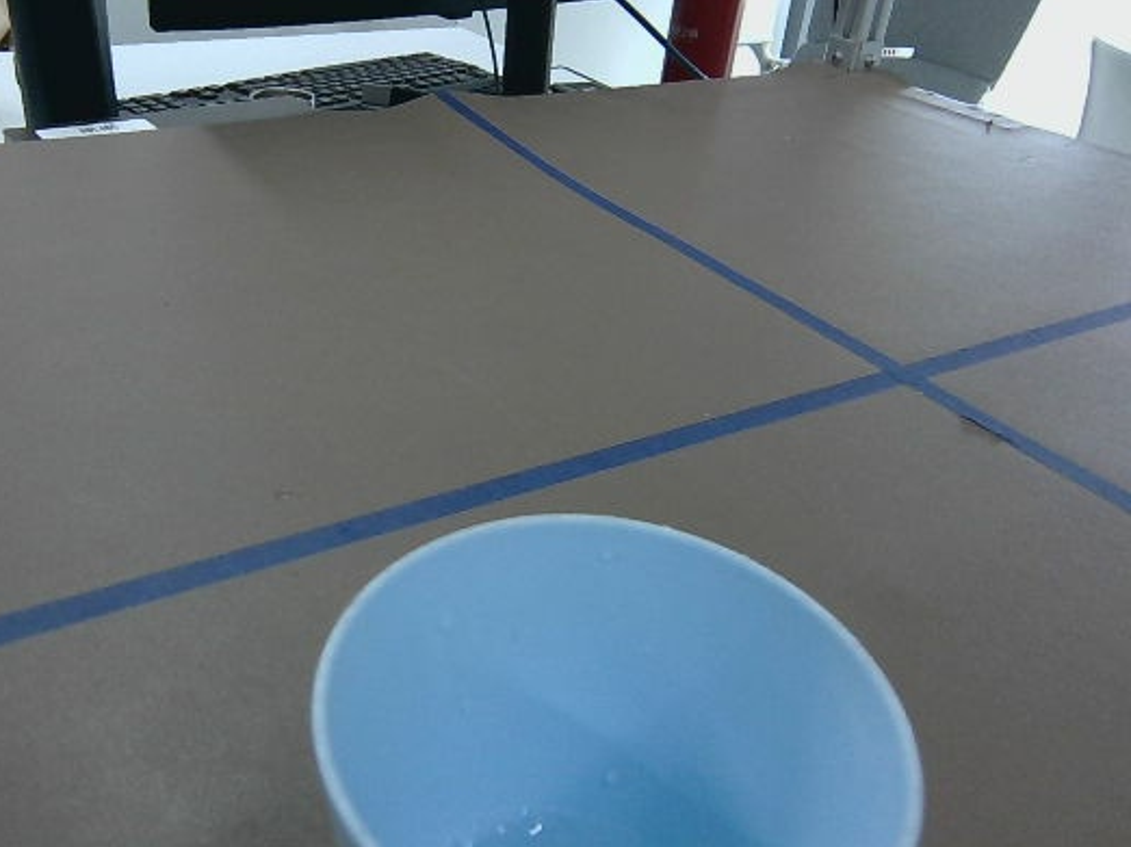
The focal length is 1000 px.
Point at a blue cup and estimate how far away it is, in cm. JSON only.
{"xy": [570, 705], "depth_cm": 20.2}
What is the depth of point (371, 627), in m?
0.181
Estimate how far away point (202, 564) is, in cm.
27.6
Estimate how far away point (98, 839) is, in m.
0.203
